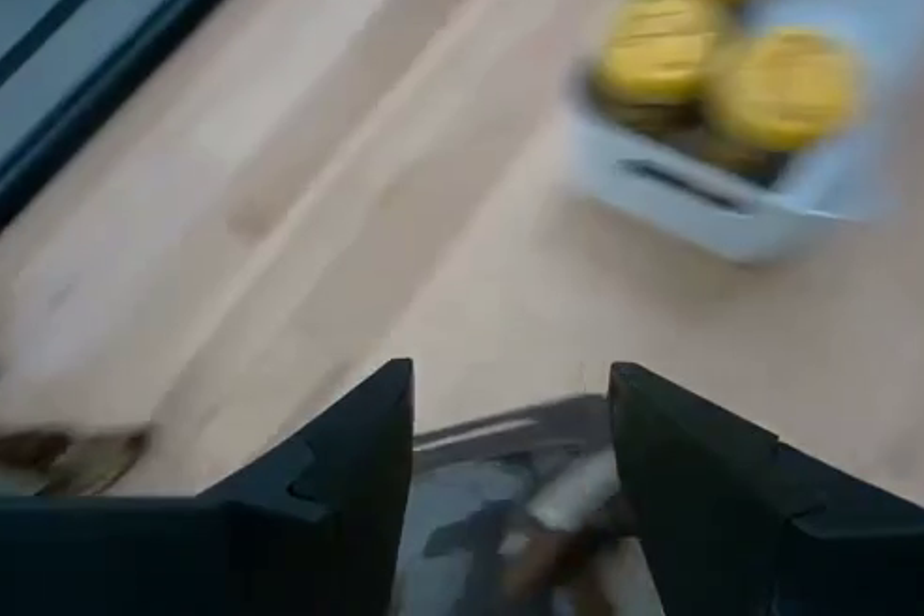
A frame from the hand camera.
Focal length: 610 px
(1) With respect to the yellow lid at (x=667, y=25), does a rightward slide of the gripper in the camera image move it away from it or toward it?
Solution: Toward it.
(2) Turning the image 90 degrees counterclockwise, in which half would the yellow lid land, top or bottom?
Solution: Top.
